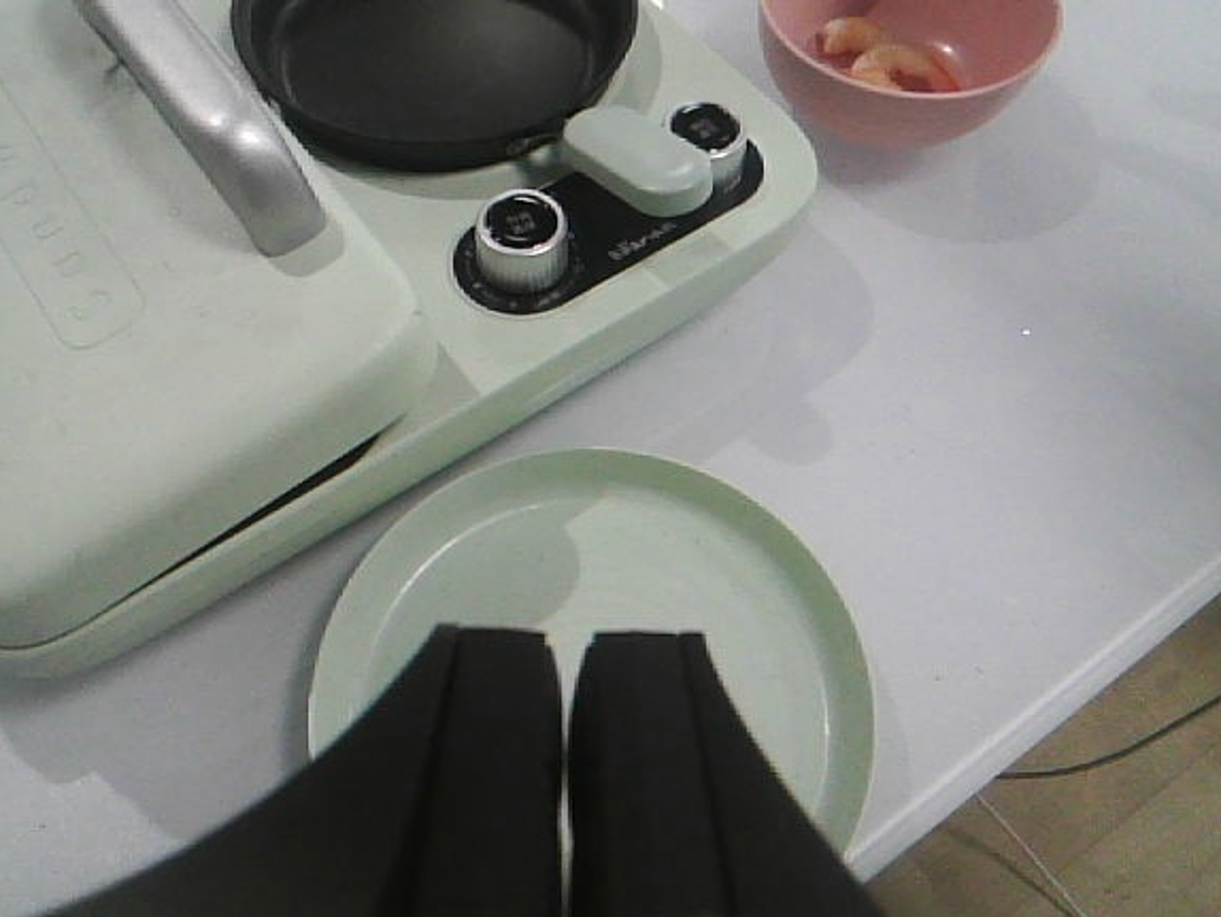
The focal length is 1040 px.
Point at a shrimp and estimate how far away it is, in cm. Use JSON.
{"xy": [894, 64], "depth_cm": 50.5}
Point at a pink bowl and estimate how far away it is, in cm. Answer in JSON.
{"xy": [992, 43], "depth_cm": 50.0}
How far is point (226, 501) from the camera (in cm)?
31.0
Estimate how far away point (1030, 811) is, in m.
1.118
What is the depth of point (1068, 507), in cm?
40.4
